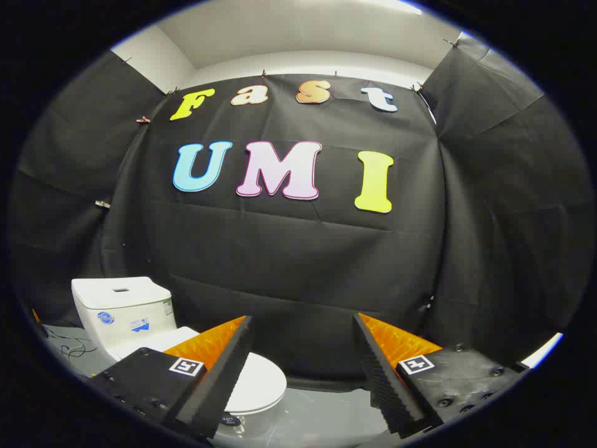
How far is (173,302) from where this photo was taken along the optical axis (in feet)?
2.566

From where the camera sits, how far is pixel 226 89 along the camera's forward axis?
1008mm

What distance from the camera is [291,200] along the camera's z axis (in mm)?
795

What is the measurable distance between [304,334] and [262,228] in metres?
0.514

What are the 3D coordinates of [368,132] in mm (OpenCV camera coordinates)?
(316, -487, 811)

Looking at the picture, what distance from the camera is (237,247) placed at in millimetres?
788

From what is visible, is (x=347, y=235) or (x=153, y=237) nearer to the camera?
(x=347, y=235)

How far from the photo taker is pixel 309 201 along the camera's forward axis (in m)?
0.786

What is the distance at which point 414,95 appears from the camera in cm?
81.1

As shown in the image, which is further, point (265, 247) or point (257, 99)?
point (257, 99)

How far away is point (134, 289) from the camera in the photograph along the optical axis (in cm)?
47.7

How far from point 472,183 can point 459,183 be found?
0.071 meters

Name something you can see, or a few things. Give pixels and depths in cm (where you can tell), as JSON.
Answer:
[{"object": "toilet lid", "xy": [259, 379], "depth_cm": 32.9}, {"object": "grey floor", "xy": [324, 410]}]

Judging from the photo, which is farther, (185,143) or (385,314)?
(185,143)

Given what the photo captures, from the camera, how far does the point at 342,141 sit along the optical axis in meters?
0.818

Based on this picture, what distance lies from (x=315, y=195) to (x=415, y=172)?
18.03 inches

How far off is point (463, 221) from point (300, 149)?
2.534 feet

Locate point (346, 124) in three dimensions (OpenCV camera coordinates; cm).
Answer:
(22.0, -53.6, 83.2)
